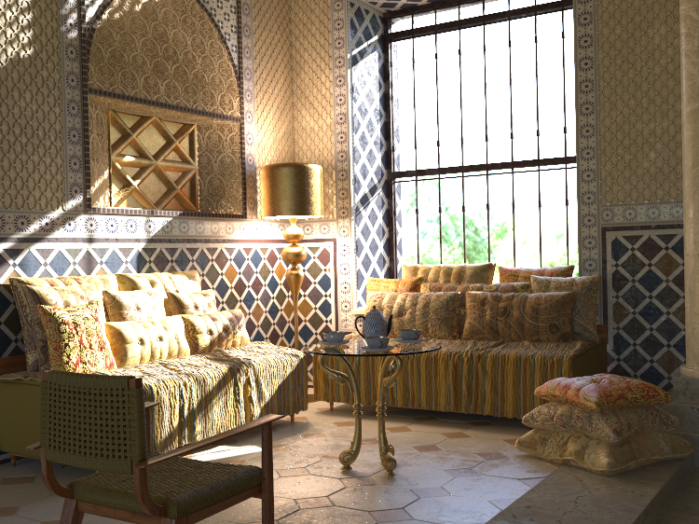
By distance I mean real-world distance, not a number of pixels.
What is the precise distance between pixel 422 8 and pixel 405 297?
4.08 m

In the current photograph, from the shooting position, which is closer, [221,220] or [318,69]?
[221,220]

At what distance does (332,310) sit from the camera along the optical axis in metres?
10.5

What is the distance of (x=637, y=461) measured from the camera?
6358 mm

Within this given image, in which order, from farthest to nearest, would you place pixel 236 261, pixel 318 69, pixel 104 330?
1. pixel 318 69
2. pixel 236 261
3. pixel 104 330

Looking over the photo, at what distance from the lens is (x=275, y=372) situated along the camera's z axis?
26.6 ft

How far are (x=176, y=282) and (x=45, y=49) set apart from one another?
256 cm

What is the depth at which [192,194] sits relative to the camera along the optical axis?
9.52 metres

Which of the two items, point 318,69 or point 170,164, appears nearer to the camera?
point 170,164

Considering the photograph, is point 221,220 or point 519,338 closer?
point 519,338

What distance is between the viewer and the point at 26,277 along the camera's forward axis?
23.6 ft

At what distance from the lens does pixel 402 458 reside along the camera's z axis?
22.7 feet

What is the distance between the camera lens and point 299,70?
10743 mm

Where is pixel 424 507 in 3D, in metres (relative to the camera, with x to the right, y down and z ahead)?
(0.50, 1.65, 5.54)

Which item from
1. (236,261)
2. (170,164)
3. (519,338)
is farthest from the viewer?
(236,261)

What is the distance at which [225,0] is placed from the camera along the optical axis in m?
9.66

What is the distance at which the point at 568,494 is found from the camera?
19.0ft

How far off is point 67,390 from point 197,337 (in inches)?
170

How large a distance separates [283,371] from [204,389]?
1.21 m

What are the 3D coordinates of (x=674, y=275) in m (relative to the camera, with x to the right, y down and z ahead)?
(3.27, 0.14, 8.43)

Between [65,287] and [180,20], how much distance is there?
11.3 feet

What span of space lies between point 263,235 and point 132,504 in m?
6.65

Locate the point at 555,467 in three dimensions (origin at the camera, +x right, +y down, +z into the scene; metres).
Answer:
(1.62, 1.62, 6.52)
